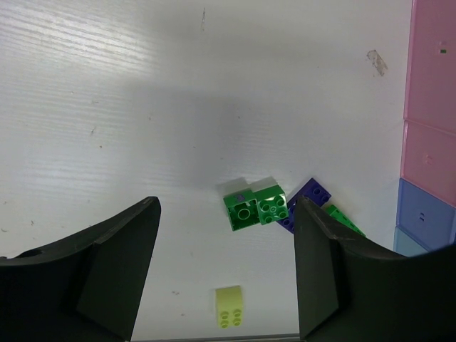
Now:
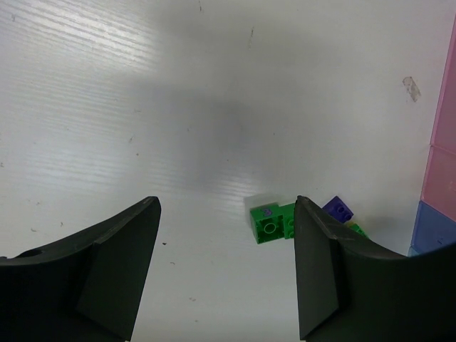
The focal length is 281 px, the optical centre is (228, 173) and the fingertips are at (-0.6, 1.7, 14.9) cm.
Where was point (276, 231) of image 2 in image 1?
[250, 217]
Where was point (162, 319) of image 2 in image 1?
[147, 315]
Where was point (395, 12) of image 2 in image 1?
out of view
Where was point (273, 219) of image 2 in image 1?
[248, 205]
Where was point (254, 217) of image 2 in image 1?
[226, 204]
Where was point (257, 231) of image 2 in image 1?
[231, 218]
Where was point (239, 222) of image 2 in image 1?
[213, 211]
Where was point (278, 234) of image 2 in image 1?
[253, 220]
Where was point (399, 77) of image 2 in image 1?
[363, 51]
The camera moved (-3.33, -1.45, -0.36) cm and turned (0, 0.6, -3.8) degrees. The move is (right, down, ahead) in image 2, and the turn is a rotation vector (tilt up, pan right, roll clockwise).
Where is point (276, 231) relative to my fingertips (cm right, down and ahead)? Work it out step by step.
In image 1: (250, 217)
Lens distortion: small
Without the rotation = (250, 217) rotated by (0, -0.6, 3.8) degrees = (244, 218)
Shift in x = 244 − 276 = -32 px
Pixels from centre = 244 − 228 = 16 px
Depth = (focal length × move right − pixels from centre × move ahead) ÷ shift = (281 × (-3.33) − 16 × (-0.36)) ÷ (-32) = (-935.73 − (-5.76)) ÷ (-32) = -929.97 ÷ (-32) = 29.1 cm
Right of the camera = (x − centre x) × depth ÷ focal length = (276 − 228) × 29.1 ÷ 281 = 5.0 cm
Down from the camera = (y − centre y) × depth ÷ focal length = (231 − 173) × 29.1 ÷ 281 = 6.0 cm
From the fingertips = (right, down, depth) − fingertips = (5.0, 6.0, 29.1) − (-0.6, 1.7, 14.9) = (5.6, 4.3, 14.2) cm
Would closing now pinch that exact spot? no
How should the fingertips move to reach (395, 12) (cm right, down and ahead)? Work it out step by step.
In image 1: out of view, so can't triangulate
Estimated depth ≈ 24.4 cm
Right of the camera ≈ 14.7 cm
Down from the camera ≈ -14.2 cm
From the fingertips = (right, down, depth) − fingertips = (14.7, -14.2, 24.4) − (-0.6, 1.7, 14.9) = (15.3, -15.9, 9.5) cm
Would closing now pinch that exact spot? no
